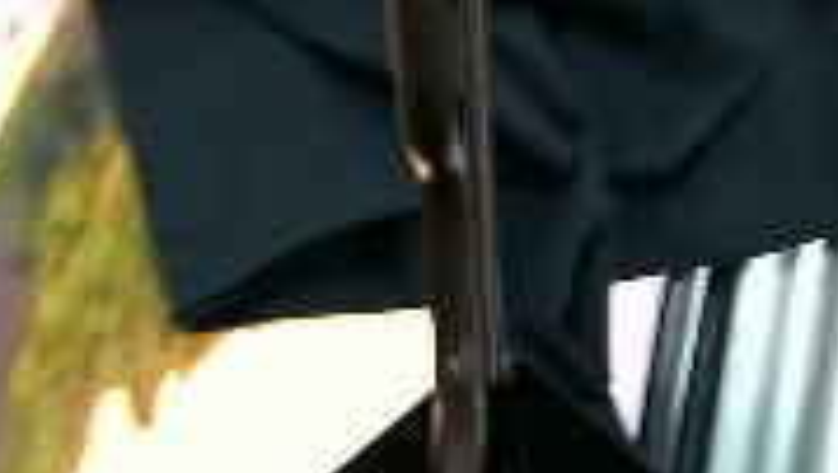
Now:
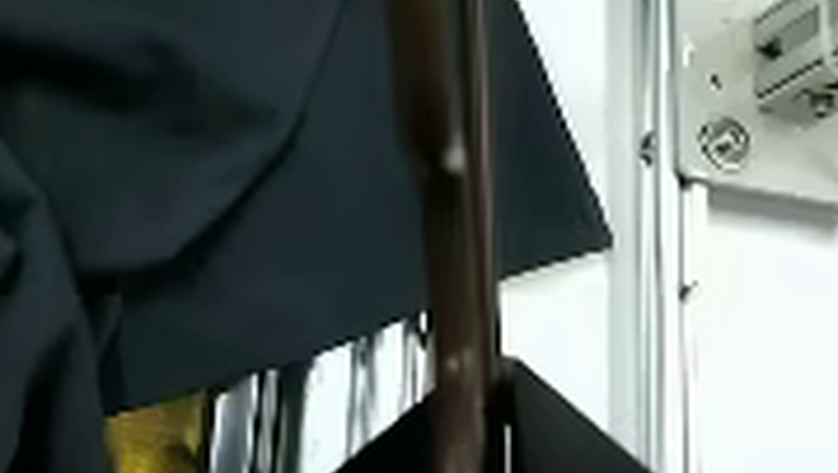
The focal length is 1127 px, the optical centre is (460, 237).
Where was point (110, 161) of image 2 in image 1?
[628, 90]
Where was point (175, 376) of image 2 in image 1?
[661, 258]
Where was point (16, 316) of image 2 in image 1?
[571, 200]
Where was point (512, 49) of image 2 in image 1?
out of view
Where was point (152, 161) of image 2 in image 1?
[658, 92]
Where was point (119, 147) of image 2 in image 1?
[635, 80]
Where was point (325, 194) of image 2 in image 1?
[781, 129]
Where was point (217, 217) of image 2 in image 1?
[701, 140]
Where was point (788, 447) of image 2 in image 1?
out of view
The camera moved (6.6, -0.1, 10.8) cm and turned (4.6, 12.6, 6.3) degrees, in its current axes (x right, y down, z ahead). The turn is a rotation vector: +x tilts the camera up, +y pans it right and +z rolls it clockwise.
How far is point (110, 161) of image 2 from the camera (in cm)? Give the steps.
In image 1: (628, 90)
Lens distortion: small
With the camera's turn undone = (628, 90) rotated by (-4.6, -12.6, -6.3) degrees = (367, 178)
Shift in x = 367 - 110 = 257 px
Pixels from centre = 367 - 460 = -93 px
Depth = (focal length · move right - pixels from centre · move ahead) / shift = (1127 · 6.6 - (-93) · 10.8) / 257 = (7438.2 - (-1004.4)) / 257 = 8442.6 / 257 = 32.9 cm
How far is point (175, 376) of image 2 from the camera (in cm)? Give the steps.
In image 1: (661, 258)
Lens distortion: small
With the camera's turn undone = (661, 258) rotated by (-4.6, -12.6, -6.3) degrees = (418, 340)
Shift in x = 418 - 175 = 243 px
Pixels from centre = 418 - 460 = -42 px
Depth = (focal length · move right - pixels from centre · move ahead) / shift = (1127 · 6.6 - (-42) · 10.8) / 243 = (7438.2 - (-453.6)) / 243 = 7891.8 / 243 = 32.5 cm
